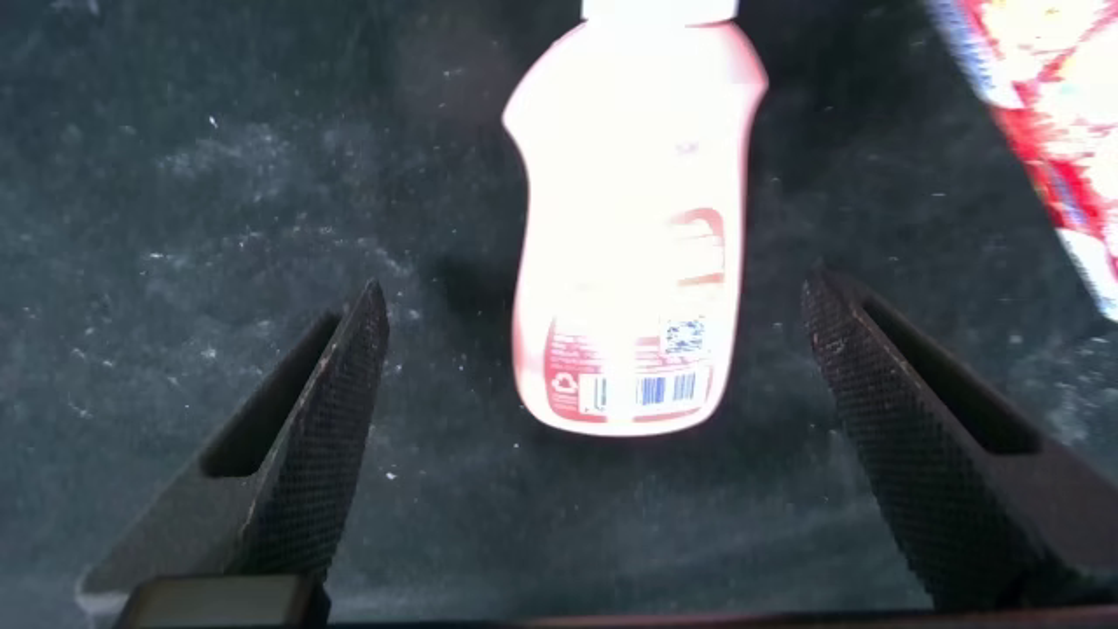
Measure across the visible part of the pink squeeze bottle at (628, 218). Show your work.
True span ≈ 4.6 cm
Edge pixels: (528, 218), (743, 218)
Apparent span = 743 - 528 = 215 px
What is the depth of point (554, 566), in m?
0.207
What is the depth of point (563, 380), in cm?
13.2
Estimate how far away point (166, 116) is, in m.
0.127
